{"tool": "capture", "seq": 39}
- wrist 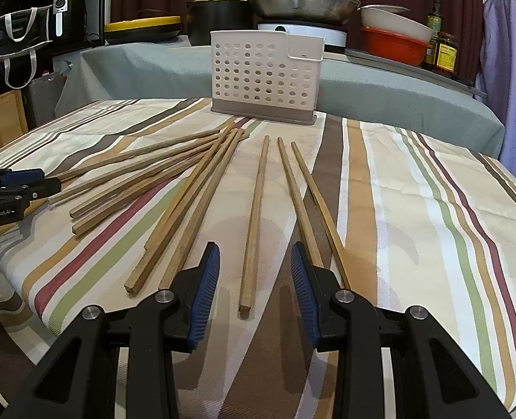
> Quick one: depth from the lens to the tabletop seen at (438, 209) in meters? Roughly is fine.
0.21
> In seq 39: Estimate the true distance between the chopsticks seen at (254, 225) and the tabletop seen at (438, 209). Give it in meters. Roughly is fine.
0.19
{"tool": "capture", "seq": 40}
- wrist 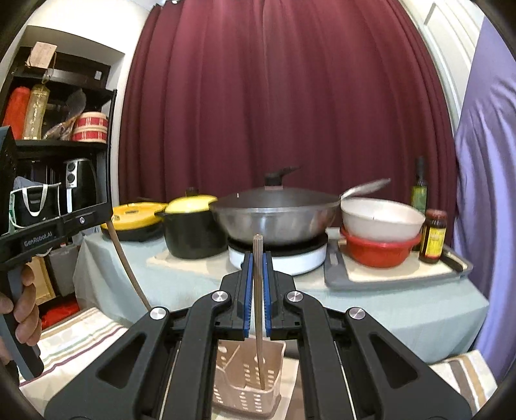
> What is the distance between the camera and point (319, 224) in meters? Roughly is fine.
0.40
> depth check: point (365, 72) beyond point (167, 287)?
Yep
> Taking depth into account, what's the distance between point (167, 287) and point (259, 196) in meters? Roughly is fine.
0.33
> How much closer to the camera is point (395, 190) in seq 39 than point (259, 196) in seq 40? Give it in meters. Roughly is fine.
0.21
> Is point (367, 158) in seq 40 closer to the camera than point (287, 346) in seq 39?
Nope
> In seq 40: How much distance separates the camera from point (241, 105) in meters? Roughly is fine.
0.85
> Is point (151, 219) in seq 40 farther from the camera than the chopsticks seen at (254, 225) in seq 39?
Yep
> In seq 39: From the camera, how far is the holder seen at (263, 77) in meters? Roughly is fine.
0.36
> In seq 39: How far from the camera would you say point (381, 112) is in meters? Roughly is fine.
0.47
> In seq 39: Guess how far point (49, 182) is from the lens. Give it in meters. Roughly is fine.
0.19
